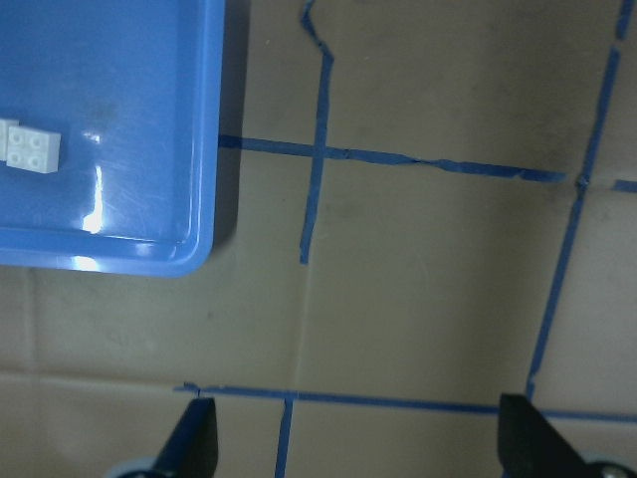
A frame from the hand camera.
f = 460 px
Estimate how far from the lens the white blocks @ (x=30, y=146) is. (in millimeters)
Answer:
371 mm
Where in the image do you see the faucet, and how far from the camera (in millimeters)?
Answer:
The camera can't see the faucet from here.
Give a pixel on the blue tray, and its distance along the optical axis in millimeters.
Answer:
(x=204, y=148), 366 mm
